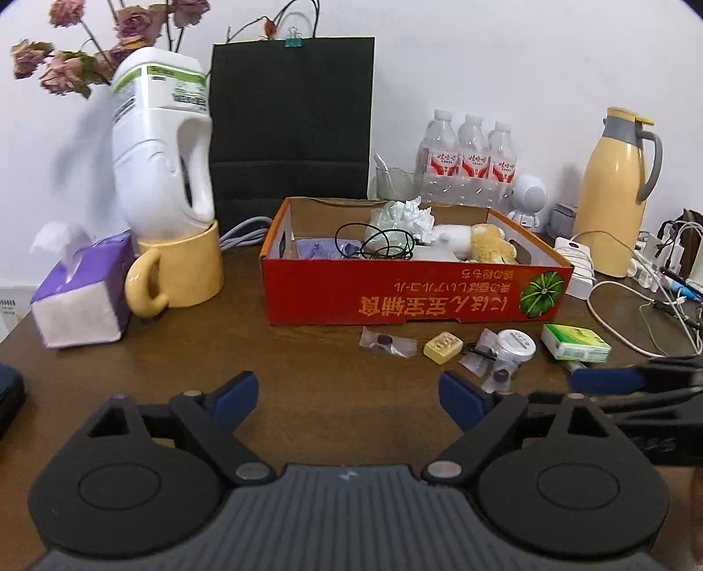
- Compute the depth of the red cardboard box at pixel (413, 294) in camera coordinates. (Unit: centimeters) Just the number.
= 30.0
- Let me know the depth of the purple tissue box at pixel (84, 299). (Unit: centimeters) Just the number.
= 23.0
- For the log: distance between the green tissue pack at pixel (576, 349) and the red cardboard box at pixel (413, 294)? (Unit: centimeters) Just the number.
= 16.8
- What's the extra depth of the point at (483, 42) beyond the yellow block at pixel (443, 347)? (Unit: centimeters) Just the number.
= 18.1
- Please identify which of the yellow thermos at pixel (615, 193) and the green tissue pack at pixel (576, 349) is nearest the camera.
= green tissue pack
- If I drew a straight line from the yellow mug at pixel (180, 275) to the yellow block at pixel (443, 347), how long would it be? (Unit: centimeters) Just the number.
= 26.6
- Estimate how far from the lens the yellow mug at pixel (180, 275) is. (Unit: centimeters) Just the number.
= 30.9
